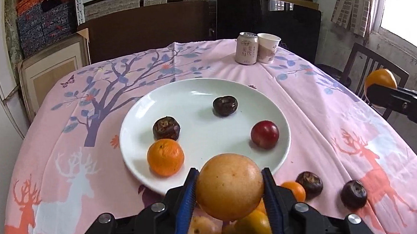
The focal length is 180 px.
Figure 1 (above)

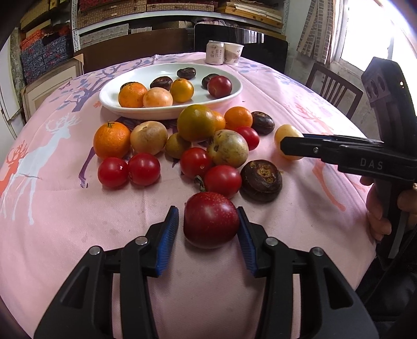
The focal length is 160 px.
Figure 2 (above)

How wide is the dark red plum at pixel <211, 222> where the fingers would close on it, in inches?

About 1.4 inches.

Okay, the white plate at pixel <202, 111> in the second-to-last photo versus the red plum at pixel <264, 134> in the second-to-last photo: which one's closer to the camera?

The red plum.

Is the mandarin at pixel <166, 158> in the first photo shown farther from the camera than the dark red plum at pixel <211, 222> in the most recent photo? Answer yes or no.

Yes.

